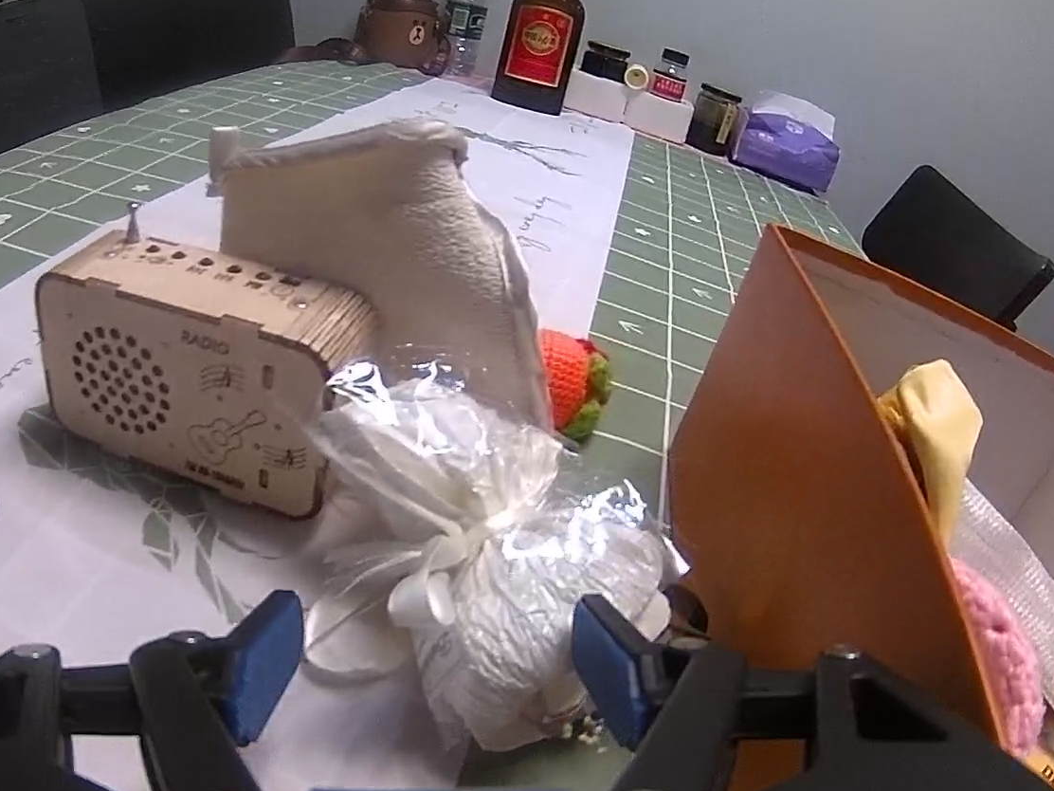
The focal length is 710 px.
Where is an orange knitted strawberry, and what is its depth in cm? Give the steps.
Location: (573, 362)
Edges: (571, 336), (588, 436)
Apparent span = sqrt((588 - 571)^2 + (436 - 336)^2) = 101 px
True span ≈ 4.3 cm
Depth = focal length * true span / apparent span = 710 * 4.3 / 101 = 30.2 cm
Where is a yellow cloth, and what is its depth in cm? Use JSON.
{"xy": [932, 413], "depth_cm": 19.6}
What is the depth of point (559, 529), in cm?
18.1
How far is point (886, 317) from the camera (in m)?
0.255
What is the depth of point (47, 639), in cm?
18.2
